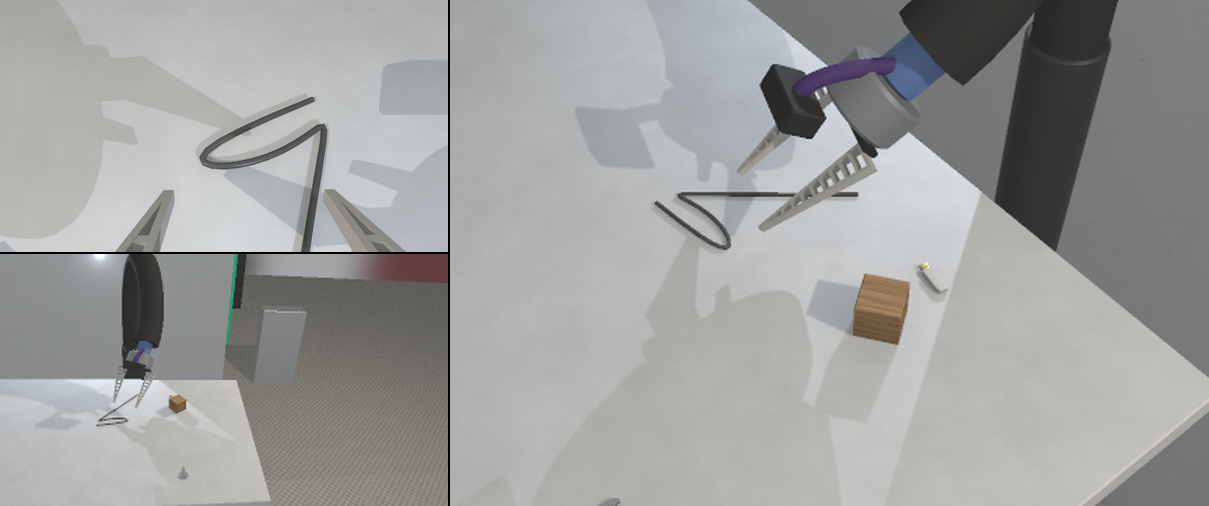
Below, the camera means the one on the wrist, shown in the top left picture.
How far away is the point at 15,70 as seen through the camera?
0.168 m

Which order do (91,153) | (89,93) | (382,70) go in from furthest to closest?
1. (382,70)
2. (89,93)
3. (91,153)

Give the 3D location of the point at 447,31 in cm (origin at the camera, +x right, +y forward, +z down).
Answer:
(20.4, 22.6, -8.6)

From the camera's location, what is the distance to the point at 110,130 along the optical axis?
150 millimetres

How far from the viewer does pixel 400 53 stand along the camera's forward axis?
0.205 metres

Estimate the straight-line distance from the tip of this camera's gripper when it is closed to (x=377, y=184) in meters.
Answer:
0.088

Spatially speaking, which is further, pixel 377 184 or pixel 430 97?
pixel 430 97

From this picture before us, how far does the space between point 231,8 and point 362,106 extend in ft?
0.452

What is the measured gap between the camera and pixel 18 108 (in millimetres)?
154

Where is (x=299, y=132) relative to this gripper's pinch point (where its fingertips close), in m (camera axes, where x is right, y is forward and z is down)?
(0.038, 0.054, -0.025)

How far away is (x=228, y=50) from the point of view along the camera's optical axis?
0.194 m

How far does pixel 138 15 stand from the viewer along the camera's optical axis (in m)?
0.208

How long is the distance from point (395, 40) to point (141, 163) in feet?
0.752

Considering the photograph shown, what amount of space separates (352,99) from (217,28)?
0.119 m

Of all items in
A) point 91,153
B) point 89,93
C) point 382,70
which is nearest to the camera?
point 91,153

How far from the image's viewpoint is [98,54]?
7.16 inches

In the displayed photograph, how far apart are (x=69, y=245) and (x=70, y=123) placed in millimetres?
70

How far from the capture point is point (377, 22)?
0.742 ft

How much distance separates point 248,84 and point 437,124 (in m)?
0.131

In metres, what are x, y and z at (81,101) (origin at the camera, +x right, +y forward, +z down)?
(-0.091, 0.159, -0.016)

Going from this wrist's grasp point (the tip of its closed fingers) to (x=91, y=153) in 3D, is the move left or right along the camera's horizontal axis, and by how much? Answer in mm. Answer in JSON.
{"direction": "left", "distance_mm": 86}

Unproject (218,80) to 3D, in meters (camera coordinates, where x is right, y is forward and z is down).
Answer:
(-0.004, 0.176, -0.032)

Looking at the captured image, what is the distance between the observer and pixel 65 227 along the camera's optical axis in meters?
0.120

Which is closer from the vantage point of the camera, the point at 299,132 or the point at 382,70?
the point at 299,132

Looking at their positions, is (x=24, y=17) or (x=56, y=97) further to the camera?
(x=24, y=17)

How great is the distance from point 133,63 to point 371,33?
0.201 metres
